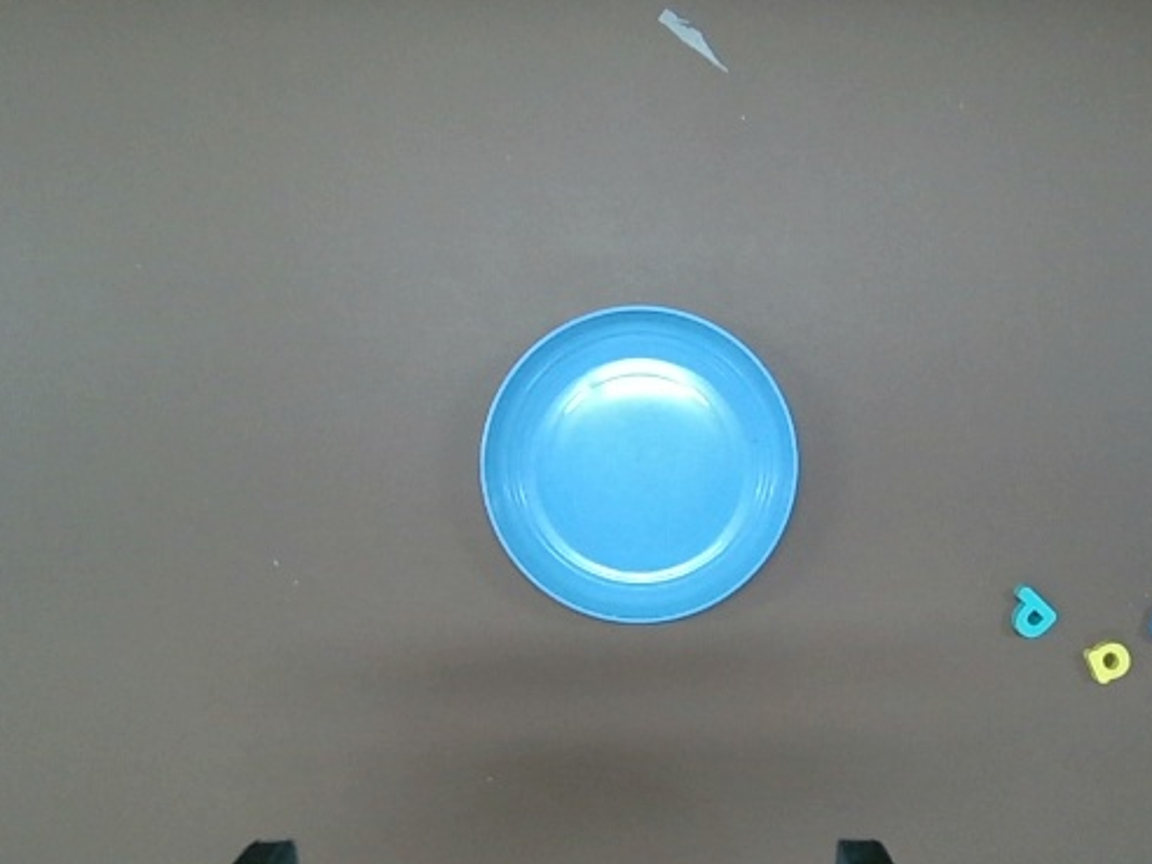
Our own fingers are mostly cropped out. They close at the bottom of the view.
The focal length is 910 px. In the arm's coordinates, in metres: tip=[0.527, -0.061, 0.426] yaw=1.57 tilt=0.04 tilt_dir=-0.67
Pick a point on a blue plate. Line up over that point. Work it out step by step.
Blue plate: pixel (638, 450)
Spot straight below the gripper: (630, 534)
Gap right in the picture ≈ 0.006 m
Gap up in the picture ≈ 0.053 m
Picture right, in the arm's axes = (cos(yaw), sin(yaw)) = (cos(1.57), sin(1.57)) = (0.001, 1.000)
Picture up, in the arm's axes = (-sin(yaw), cos(yaw)) = (-1.000, 0.001)
Move = gap right × picture right + gap up × picture up = 0.006 × (0.001, 1.000) + 0.053 × (-1.000, 0.001) = (-0.053, 0.006) m
Goal = tip + move = (0.527, -0.061) + (-0.053, 0.006) = (0.474, -0.055) m
Distance to move = √((-0.053)² + 0.006²) = 0.053 m
Lined up before moving (within 0.02 m)? 0.053 ≥ 0.02, so no
